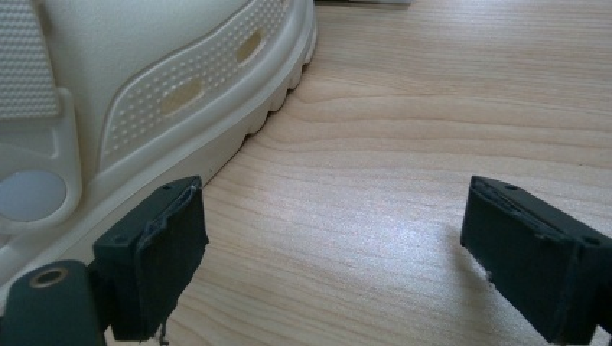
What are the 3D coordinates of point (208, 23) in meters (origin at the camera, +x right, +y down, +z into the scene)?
(-0.035, -0.055, 0.113)

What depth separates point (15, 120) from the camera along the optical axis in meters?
0.079

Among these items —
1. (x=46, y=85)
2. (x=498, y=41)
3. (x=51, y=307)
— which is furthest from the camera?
(x=498, y=41)

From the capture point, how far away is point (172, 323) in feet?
0.377

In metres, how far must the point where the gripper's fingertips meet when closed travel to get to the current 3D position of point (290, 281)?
0.034

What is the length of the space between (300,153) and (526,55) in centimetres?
10.8

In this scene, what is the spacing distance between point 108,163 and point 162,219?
0.157 ft

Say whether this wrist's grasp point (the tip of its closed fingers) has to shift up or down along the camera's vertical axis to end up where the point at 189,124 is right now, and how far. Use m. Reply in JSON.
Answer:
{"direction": "up", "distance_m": 0.027}

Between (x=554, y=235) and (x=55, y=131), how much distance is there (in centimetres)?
12.2

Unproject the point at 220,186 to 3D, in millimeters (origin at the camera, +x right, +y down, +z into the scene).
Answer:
(-38, 6, 139)

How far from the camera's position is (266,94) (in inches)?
5.46

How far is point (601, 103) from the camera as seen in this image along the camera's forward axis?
0.388 feet

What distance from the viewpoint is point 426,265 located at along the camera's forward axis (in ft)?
0.345

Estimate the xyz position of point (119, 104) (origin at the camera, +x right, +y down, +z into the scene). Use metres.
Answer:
(-0.059, -0.022, 0.099)

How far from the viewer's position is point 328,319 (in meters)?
0.104

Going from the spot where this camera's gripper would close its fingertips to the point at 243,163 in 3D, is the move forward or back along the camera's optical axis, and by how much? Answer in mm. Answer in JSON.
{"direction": "forward", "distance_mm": 30}

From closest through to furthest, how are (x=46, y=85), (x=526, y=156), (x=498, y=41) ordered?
(x=46, y=85) → (x=526, y=156) → (x=498, y=41)

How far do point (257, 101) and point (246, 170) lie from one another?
3.1cm

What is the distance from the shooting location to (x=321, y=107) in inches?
5.83

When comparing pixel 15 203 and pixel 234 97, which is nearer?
pixel 15 203

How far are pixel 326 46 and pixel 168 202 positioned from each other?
0.410ft

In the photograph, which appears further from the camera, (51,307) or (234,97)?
(234,97)

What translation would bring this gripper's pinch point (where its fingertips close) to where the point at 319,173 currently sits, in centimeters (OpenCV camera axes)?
(-0.3, -0.8, 1.9)

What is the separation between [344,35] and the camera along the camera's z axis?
168 mm

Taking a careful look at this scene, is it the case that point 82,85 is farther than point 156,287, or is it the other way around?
point 82,85

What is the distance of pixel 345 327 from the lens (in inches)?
4.02
